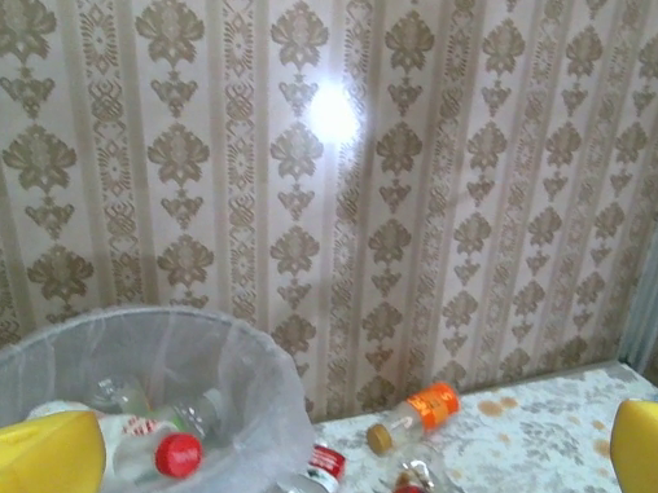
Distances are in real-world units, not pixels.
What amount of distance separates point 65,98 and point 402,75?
0.388 metres

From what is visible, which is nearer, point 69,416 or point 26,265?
point 69,416

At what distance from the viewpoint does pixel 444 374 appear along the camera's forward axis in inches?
34.31

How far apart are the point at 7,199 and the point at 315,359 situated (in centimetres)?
45.1

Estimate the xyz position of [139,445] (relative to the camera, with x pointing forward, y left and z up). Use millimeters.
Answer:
(388, 145, -153)

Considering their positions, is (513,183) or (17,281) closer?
(17,281)

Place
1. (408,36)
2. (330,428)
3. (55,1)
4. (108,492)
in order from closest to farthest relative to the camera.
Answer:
1. (108,492)
2. (55,1)
3. (408,36)
4. (330,428)

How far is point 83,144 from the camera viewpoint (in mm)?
551

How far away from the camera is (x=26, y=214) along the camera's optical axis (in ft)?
1.837

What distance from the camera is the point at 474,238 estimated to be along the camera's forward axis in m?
0.778

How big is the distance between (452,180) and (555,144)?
0.180 meters

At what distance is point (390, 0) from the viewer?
595mm

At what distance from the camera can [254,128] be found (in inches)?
23.74

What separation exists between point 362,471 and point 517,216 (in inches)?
17.78

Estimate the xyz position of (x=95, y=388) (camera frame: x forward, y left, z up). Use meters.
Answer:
(0.542, 0.249, -0.152)

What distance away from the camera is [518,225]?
2.616 feet

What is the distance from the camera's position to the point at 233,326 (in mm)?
529
